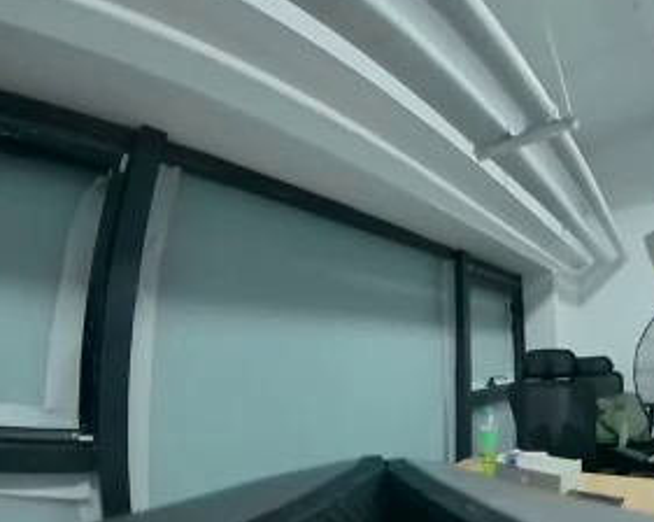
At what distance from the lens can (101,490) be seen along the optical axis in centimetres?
73.2

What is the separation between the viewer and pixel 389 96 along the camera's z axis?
1117mm

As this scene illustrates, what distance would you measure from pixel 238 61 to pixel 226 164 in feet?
1.09

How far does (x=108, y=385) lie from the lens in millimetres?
801

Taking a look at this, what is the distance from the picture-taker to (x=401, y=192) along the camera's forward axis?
130.1 centimetres

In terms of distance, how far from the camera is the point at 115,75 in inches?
29.95

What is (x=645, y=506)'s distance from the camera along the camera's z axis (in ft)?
1.81

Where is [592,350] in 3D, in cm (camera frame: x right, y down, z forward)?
(238.3, 80.3, 255.5)

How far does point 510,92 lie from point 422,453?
164.8 cm

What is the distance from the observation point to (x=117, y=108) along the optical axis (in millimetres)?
879

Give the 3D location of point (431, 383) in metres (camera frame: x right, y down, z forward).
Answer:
(0.539, 0.645, 1.714)

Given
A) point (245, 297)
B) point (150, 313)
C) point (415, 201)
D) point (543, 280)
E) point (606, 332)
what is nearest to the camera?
point (150, 313)

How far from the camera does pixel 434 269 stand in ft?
6.22

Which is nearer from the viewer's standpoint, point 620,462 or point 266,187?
point 266,187

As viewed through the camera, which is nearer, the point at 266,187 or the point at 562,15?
the point at 266,187

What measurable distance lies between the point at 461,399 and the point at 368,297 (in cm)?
81.3

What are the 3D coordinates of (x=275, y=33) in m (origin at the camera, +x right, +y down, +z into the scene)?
(-0.157, -0.625, 0.899)

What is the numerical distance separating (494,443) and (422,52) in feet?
4.16

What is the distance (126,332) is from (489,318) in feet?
6.78

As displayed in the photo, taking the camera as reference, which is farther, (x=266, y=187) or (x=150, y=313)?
(x=266, y=187)

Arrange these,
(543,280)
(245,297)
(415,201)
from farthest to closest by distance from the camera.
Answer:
1. (543,280)
2. (415,201)
3. (245,297)

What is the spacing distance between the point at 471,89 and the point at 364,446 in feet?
4.74

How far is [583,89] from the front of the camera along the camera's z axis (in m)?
2.24
